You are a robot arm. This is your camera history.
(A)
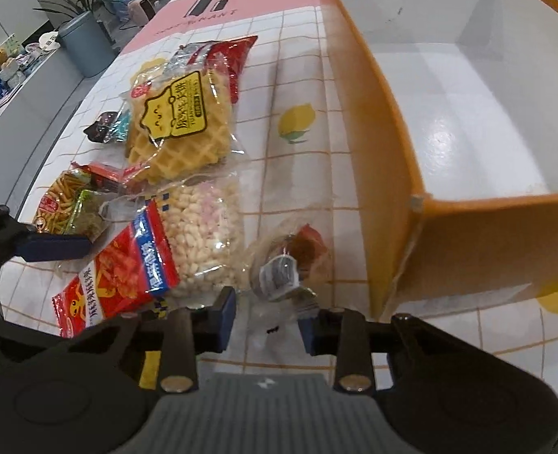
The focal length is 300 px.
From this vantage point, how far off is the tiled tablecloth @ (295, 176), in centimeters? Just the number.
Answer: 21.3
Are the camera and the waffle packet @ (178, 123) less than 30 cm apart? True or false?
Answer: true
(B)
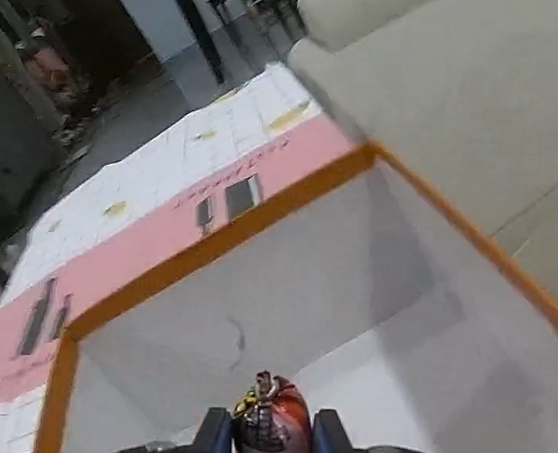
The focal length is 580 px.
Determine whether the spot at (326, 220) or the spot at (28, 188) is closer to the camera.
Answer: spot at (326, 220)
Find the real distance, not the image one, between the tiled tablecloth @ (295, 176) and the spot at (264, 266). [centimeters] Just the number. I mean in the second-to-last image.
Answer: 9.8
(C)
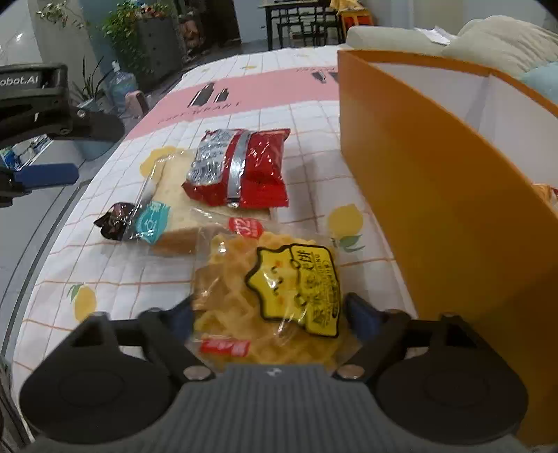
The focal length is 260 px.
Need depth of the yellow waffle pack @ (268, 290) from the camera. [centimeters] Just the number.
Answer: 11.1
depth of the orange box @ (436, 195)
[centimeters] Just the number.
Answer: 10.8
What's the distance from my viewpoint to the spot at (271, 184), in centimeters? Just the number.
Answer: 19.6
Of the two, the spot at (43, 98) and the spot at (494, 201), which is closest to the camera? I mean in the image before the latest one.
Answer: spot at (494, 201)
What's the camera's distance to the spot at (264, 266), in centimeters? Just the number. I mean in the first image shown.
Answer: 13.3
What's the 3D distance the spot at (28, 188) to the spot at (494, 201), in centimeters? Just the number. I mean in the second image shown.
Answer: 333.3
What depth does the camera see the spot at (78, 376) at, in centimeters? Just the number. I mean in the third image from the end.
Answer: 5.0
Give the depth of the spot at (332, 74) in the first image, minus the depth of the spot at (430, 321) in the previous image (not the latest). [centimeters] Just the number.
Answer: -7.2
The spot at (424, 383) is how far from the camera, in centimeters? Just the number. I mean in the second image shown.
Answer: 30.7
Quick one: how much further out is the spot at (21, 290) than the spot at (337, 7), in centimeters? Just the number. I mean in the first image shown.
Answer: 9.9
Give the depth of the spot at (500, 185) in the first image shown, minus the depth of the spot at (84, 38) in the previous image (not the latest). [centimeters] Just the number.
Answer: -503.9
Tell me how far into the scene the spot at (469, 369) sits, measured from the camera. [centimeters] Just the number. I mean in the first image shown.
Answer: 5.6
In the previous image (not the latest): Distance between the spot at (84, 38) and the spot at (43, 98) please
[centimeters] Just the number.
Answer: 97.1
